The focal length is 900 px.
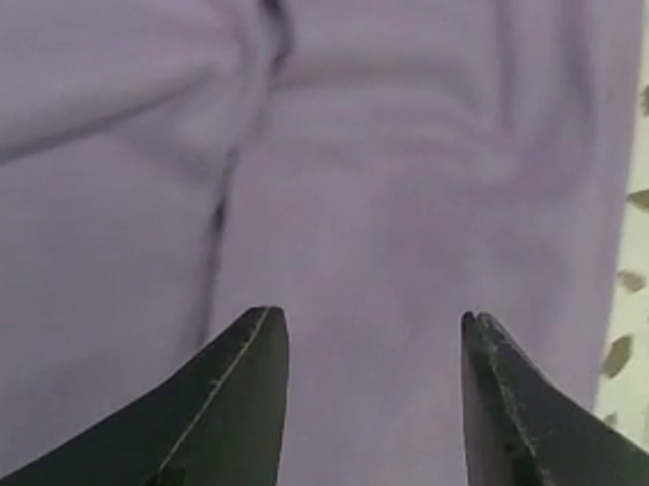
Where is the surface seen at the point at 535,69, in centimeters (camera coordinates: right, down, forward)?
(5.9, -4.8, 24.2)

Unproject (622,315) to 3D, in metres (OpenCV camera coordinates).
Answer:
(0.089, 0.022, 0.261)

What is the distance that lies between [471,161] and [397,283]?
38 millimetres

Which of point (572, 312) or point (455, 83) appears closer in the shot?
point (455, 83)

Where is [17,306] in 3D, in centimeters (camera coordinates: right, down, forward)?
(-6.8, 1.4, 20.9)

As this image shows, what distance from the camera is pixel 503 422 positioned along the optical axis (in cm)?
9.6

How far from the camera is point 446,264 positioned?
0.791 ft

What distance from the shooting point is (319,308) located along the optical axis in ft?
0.757

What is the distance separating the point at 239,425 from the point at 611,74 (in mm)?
186

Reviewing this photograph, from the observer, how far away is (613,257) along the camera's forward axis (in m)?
0.258

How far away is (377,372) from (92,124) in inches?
3.75

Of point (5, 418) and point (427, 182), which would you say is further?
point (427, 182)

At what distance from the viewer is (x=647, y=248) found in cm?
26.1

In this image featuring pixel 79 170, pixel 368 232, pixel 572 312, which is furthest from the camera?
pixel 572 312

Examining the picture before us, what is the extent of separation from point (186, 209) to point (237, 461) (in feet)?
0.396

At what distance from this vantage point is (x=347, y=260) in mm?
232

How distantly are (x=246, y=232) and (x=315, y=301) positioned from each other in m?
0.025

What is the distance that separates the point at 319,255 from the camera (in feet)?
0.752

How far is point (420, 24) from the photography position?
0.749 ft

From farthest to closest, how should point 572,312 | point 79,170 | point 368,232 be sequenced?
point 572,312 > point 368,232 > point 79,170

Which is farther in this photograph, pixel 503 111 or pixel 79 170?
pixel 503 111

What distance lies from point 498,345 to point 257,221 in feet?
0.356

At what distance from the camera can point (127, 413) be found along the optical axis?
102 mm
